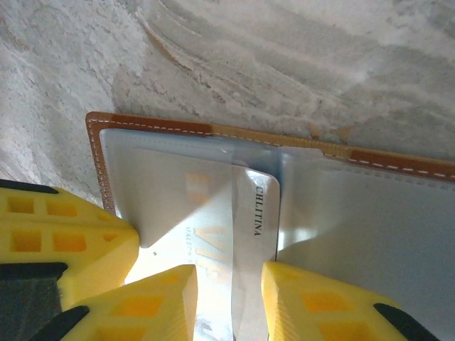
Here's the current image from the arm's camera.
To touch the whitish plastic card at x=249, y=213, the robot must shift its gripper 5 mm to the right, 23 mm up and 3 mm forward.
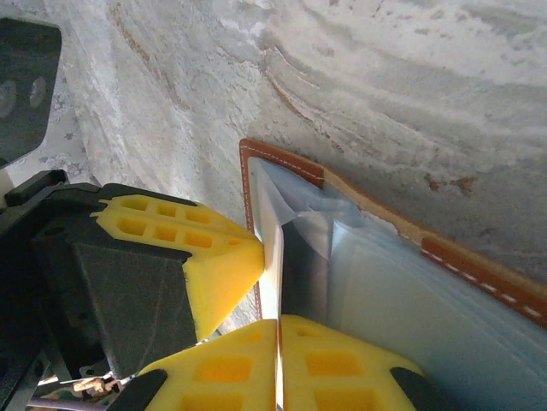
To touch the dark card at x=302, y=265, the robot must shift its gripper 7 mm to the right, 17 mm up and 8 mm forward.
